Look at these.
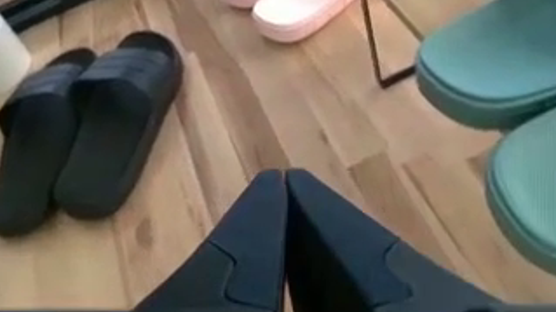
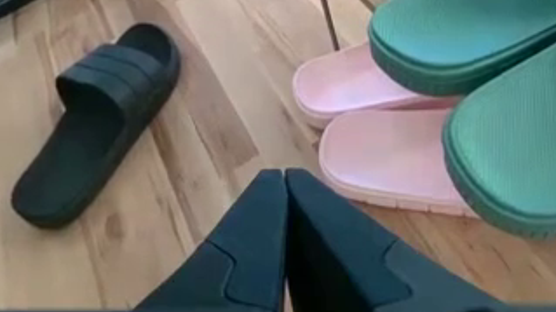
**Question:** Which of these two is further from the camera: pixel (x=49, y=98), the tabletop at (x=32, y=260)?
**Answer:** pixel (x=49, y=98)

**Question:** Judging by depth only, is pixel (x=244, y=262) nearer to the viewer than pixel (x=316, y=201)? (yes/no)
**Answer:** yes

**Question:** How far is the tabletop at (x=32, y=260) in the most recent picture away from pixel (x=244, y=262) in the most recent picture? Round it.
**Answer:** 0.53 m

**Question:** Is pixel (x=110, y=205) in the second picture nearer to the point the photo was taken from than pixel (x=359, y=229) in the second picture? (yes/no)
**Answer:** no

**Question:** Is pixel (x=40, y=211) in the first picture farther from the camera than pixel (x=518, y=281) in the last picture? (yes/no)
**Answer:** yes

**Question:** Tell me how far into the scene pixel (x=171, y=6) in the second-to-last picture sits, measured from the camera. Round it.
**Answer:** 0.76 m

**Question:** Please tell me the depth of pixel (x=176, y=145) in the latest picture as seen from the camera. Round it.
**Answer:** 0.57 m

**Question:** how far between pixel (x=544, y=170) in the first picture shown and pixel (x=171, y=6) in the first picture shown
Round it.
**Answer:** 0.59 m

